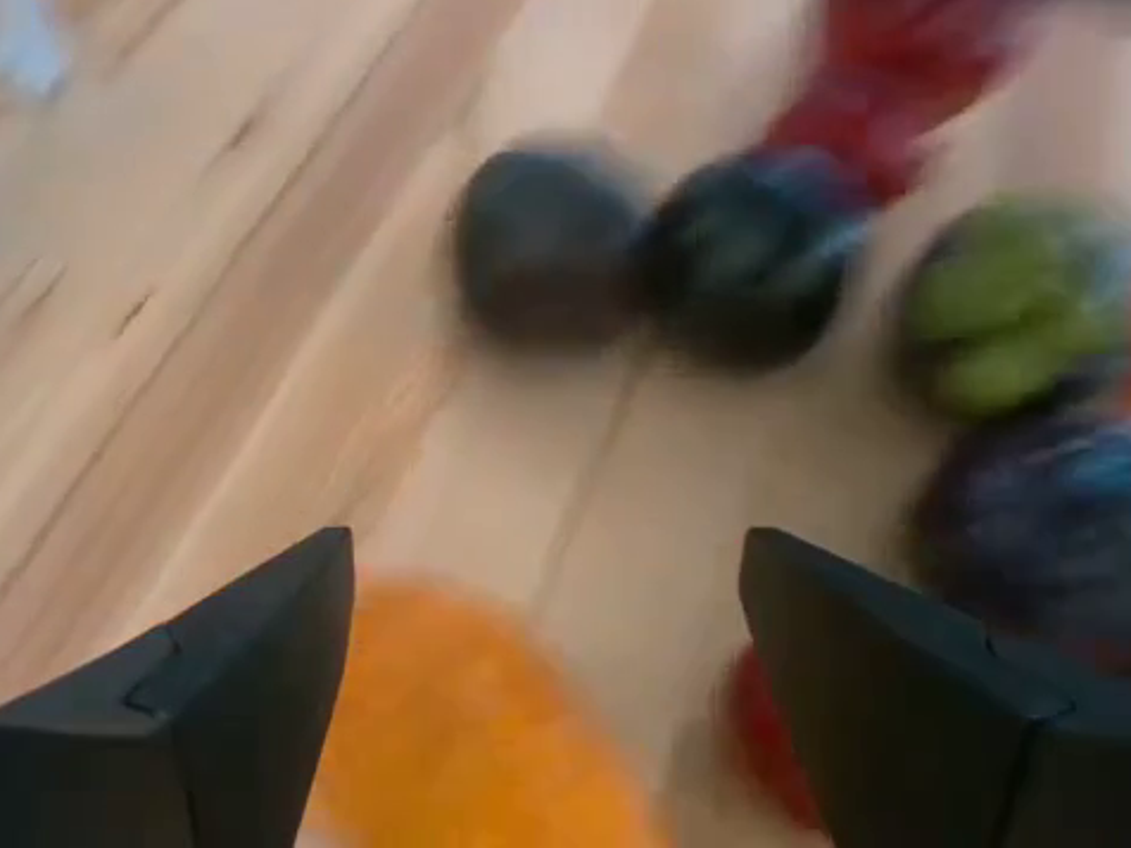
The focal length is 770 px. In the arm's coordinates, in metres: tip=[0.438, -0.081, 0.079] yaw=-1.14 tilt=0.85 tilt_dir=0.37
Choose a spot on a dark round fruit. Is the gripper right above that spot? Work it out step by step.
Dark round fruit: pixel (552, 203)
Spot straight below the gripper: (513, 682)
Error right in the picture: about 0.009 m
Error up in the picture: about 0.115 m
Picture right, in the arm's axes = (cos(yaw), sin(yaw)) = (cos(-1.14), sin(-1.14)) = (0.418, -0.909)
Picture up, in the arm's axes = (-sin(yaw), cos(yaw)) = (0.909, 0.418)
Move = error right * picture right + error up * picture up = 0.009 * (0.418, -0.909) + 0.115 * (0.909, 0.418) = (0.108, 0.040) m
New position = tip + move = (0.438, -0.081) + (0.108, 0.040) = (0.546, -0.041) m
Distance to move = sqrt(0.108^2 + 0.040^2) = 0.115 m
Lined up (within 0.02 m)? 0.115 >= 0.02, so no
